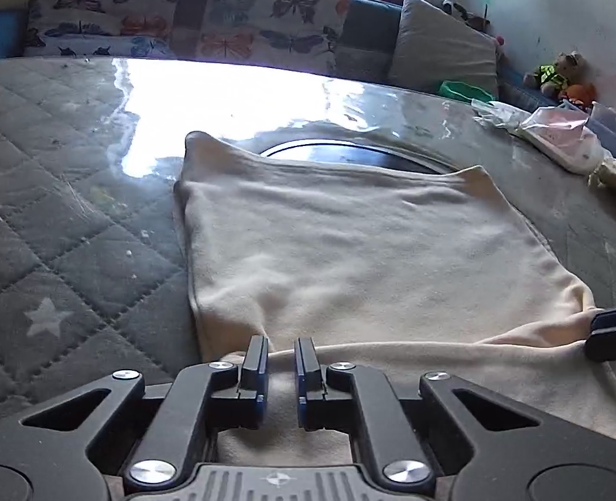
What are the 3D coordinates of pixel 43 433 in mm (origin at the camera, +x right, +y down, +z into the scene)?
(-46, 33, 62)

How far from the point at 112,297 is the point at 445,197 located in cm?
28.3

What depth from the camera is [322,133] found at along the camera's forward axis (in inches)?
16.43

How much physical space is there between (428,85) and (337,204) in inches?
71.56

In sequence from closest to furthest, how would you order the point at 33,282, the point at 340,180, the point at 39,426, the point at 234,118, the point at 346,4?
the point at 39,426
the point at 33,282
the point at 340,180
the point at 234,118
the point at 346,4

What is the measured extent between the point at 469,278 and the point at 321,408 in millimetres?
208

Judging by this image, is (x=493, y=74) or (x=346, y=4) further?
(x=493, y=74)

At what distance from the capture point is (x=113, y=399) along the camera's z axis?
8.1 centimetres

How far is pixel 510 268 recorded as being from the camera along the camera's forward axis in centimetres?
30.4

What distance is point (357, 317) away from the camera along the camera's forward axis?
0.225 metres

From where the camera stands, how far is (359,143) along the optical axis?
0.421 metres

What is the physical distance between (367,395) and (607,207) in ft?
1.823

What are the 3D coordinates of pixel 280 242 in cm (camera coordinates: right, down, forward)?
(-1.7, -0.5, 26.4)

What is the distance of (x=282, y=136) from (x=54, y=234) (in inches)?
9.08

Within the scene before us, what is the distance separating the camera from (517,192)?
1.393ft

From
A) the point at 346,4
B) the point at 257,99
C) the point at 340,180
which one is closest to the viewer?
the point at 340,180

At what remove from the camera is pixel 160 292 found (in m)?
0.209

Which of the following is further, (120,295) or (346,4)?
(346,4)

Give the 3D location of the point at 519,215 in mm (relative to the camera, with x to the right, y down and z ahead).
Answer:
(193, -30, 363)

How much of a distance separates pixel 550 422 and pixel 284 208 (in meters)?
0.242

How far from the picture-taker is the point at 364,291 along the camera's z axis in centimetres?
24.5

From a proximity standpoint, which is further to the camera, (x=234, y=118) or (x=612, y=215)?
(x=612, y=215)

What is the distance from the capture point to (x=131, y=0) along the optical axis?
1.402 m
